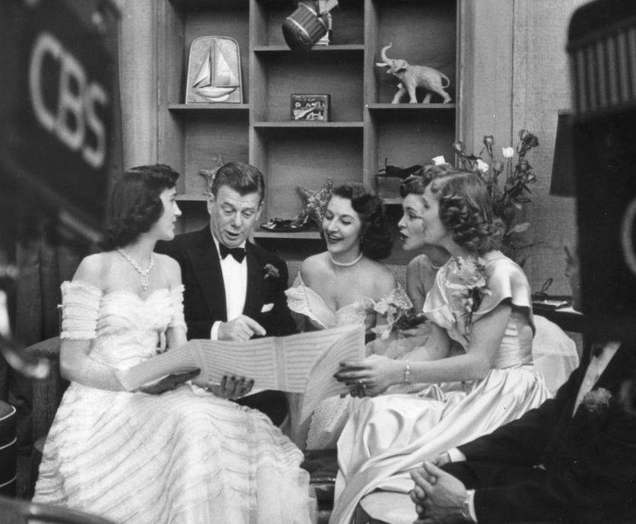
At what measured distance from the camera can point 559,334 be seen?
1866 millimetres

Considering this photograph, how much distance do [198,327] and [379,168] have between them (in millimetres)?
591

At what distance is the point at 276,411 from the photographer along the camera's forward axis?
78.7 inches

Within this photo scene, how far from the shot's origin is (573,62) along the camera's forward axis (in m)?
1.80

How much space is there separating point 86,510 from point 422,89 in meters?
1.24

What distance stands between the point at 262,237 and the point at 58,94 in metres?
0.56

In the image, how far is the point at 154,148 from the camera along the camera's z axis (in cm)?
192

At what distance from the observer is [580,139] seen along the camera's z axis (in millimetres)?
1779

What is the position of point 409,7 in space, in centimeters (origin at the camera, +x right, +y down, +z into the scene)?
(22, -60, 197)

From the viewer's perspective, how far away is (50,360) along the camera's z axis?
1891mm

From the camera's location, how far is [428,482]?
1.81 meters

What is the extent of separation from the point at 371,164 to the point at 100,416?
891 millimetres

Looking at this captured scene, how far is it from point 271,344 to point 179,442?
355 mm

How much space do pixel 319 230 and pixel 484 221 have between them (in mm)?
402

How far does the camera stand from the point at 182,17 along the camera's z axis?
192cm

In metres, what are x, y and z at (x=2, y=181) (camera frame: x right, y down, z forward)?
(-0.66, -0.17, 1.72)

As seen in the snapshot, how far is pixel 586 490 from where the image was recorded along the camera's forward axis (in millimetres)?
1727

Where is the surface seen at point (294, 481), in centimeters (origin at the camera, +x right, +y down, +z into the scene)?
(-6, 53, 199)
